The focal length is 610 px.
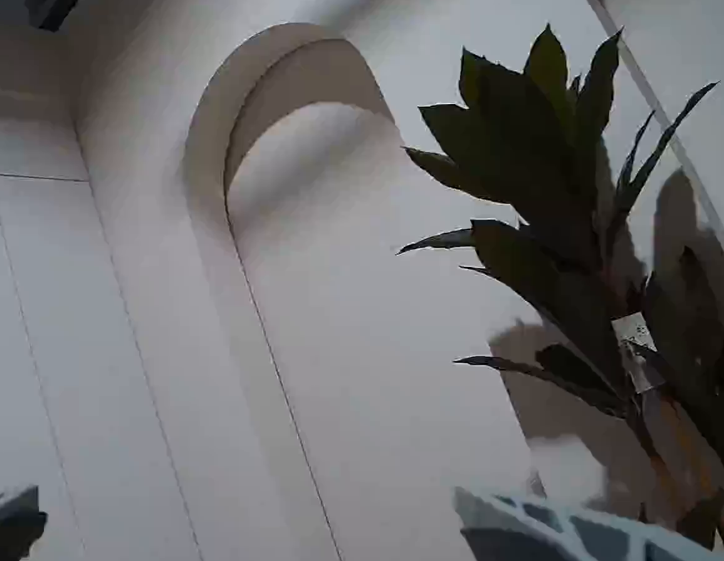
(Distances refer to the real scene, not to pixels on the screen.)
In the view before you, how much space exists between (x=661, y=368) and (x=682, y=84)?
659mm

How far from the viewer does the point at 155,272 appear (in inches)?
79.92

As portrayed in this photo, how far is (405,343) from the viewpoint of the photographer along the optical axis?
170.9 cm

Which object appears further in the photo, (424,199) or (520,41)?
(424,199)

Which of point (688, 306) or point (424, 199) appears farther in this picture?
point (424, 199)

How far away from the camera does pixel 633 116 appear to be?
3.948 feet

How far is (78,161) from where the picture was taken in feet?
7.251

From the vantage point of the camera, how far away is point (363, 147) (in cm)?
179.0

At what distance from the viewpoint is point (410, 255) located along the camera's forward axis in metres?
1.698

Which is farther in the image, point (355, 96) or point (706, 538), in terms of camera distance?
point (355, 96)

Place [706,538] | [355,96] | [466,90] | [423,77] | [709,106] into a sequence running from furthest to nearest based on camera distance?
1. [355,96]
2. [423,77]
3. [709,106]
4. [466,90]
5. [706,538]

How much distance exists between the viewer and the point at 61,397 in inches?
69.88

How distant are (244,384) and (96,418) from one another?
1.661 ft

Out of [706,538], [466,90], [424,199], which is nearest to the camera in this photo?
[706,538]

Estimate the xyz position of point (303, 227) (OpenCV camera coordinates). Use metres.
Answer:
(-0.173, -0.172, 1.923)

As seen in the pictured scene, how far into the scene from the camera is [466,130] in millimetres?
1031

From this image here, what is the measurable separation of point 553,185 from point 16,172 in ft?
5.930

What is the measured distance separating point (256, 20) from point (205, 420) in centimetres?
124.3

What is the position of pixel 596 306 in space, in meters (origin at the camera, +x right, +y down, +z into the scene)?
(0.381, 0.040, 1.022)

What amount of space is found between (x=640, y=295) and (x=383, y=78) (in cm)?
78.2

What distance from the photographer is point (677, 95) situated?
4.379ft

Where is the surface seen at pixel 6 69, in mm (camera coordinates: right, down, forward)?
(-1317, -821, 2104)

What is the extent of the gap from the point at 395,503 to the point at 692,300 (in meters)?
1.000
